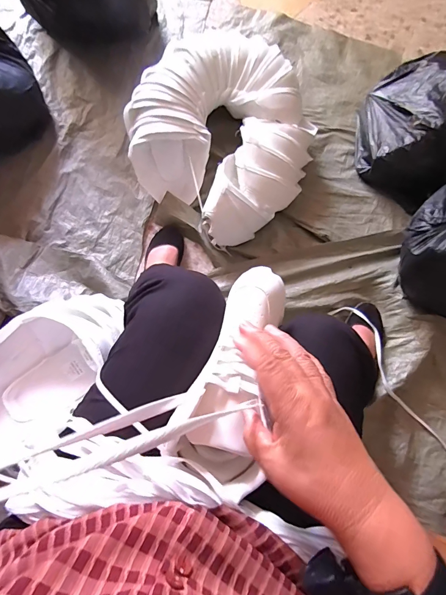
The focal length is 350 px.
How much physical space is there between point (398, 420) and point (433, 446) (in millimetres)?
108

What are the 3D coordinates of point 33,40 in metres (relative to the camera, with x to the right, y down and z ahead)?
(-0.601, -0.819, 1.101)

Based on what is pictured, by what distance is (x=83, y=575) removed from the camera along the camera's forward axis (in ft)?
0.721

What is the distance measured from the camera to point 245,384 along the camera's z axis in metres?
0.333

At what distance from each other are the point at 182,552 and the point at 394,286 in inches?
31.36

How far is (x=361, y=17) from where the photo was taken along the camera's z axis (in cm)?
114.7

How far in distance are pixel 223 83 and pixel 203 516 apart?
949 millimetres

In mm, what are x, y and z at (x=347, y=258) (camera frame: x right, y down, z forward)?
(323, -102, 898)

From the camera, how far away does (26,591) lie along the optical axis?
195 mm

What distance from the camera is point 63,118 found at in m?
1.013

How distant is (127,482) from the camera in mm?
313

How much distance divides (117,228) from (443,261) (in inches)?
30.13

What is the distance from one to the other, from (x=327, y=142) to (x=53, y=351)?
91.8 centimetres

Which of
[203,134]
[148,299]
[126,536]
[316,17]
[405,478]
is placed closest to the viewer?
[126,536]

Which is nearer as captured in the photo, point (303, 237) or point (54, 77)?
point (303, 237)

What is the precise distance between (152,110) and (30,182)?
394 mm

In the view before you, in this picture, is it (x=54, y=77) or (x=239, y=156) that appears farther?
(x=54, y=77)

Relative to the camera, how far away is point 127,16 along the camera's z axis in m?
0.981

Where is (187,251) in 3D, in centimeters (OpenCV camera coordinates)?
(-9.4, -12.0, 91.0)

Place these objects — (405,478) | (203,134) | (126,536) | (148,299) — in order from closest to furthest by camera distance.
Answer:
1. (126,536)
2. (148,299)
3. (405,478)
4. (203,134)

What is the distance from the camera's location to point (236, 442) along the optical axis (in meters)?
0.323

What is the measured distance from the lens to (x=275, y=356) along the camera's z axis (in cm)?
29.7

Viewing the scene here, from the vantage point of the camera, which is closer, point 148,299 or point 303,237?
point 148,299
